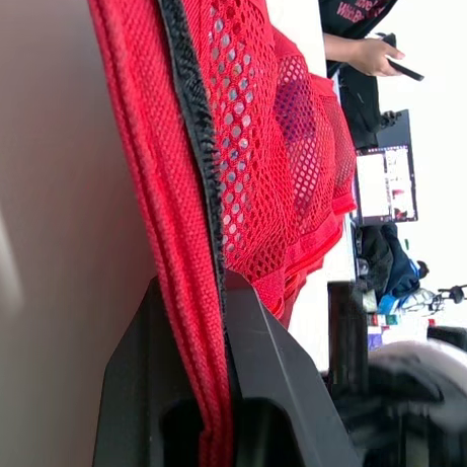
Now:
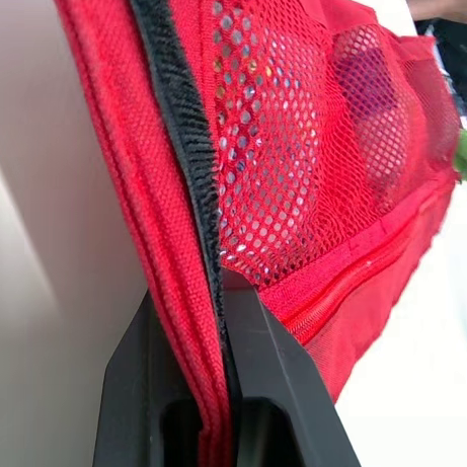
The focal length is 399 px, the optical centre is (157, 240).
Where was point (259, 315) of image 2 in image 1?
on the gripper
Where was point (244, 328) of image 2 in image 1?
on the gripper
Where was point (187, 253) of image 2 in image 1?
moved
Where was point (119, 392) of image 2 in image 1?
on the gripper
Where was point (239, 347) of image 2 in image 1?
on the gripper
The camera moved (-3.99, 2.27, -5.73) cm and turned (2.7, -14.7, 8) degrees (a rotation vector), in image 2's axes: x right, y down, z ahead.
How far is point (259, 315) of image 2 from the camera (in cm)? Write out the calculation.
Same point in image 1: it moves with the camera, so can't triangulate
Depth by eye ≈ 6.7 cm
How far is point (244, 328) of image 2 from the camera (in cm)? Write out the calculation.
Same point in image 1: it moves with the camera, so can't triangulate
Depth by eye ≈ 6.5 cm
